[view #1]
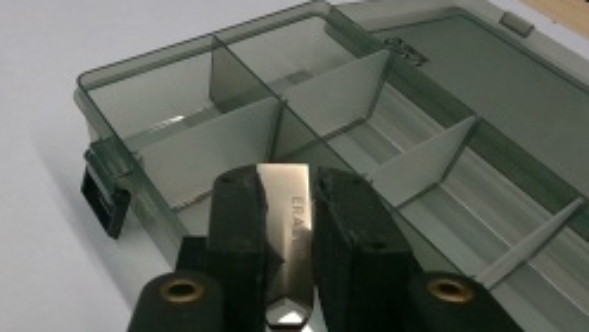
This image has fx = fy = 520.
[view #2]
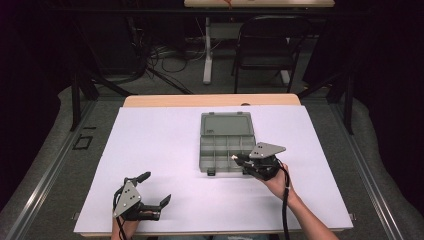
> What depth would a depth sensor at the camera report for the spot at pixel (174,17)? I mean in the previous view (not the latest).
The spot at pixel (174,17) sits about 11.9 in away.
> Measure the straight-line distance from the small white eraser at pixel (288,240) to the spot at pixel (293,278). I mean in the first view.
I get 0.3 in.
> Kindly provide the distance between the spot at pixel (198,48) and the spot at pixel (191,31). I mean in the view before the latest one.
Roughly 3.0 in in a straight line.
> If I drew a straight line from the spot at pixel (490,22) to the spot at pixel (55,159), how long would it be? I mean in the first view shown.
It comes to 10.8 in.
